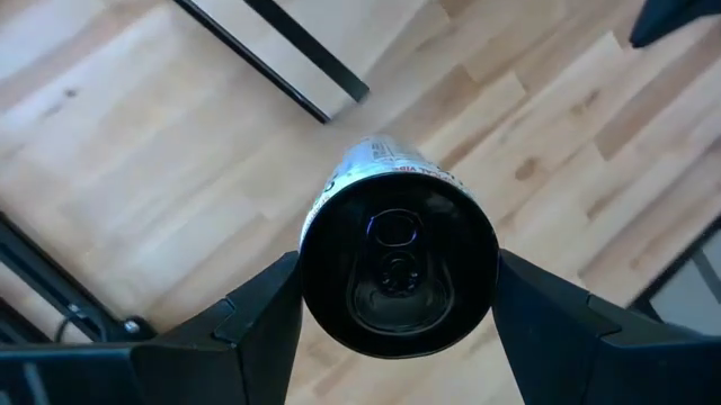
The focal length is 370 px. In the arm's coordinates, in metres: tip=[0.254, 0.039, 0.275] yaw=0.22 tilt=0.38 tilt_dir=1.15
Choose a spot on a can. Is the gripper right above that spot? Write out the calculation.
Can: pixel (399, 259)
Going straight down, the gripper lands at: (396, 270)
Gap right in the picture ≈ -0.002 m
Gap up in the picture ≈ 0.006 m
Picture right, in the arm's axes = (cos(yaw), sin(yaw)) = (cos(0.22), sin(0.22)) = (0.976, 0.218)
Picture up, in the arm's axes = (-sin(yaw), cos(yaw)) = (-0.218, 0.976)
Move = gap right × picture right + gap up × picture up = -0.002 × (0.976, 0.218) + 0.006 × (-0.218, 0.976) = (-0.003, 0.005) m
New position = tip + move = (0.254, 0.039) + (-0.003, 0.005) = (0.251, 0.044) m
Distance to move = √((-0.003)² + 0.005²) = 0.006 m
Lined up (within 0.02 m)? 0.006 < 0.02, so yes
